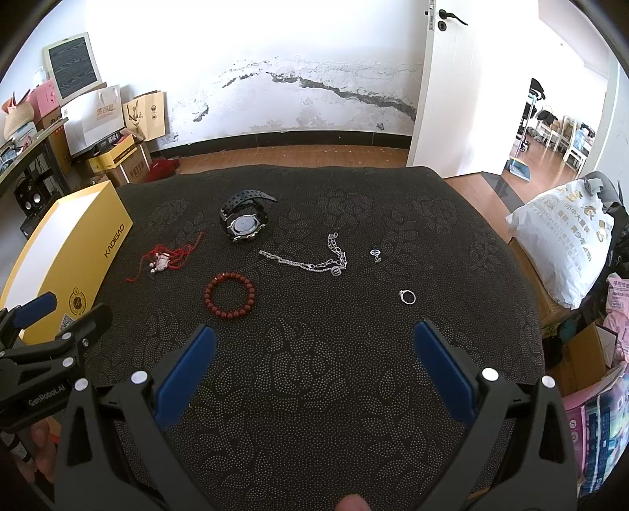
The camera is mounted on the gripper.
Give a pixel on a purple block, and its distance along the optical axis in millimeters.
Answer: not in the image
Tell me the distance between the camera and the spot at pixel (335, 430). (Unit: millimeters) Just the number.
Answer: 183
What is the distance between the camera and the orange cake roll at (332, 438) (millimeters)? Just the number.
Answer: not in frame
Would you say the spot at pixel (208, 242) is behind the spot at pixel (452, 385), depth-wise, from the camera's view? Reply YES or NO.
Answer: YES
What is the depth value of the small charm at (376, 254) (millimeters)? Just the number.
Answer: 319
